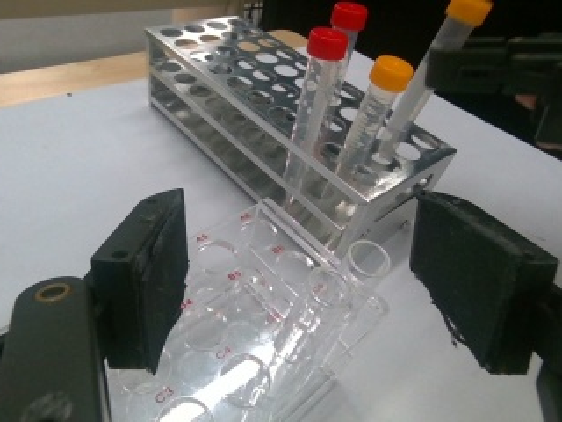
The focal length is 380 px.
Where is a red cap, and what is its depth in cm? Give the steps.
Pixel: (327, 39)
Edge pixels: (308, 43), (346, 43)
Size in the image = 346 - 308 = 38 px
Physical size ≈ 2.0 cm
Depth = focal length · physical size / size in the image = 380 · 2.0 / 38 = 20.0 cm
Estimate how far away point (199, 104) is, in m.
0.300
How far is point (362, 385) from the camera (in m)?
0.206
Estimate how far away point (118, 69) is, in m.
0.449
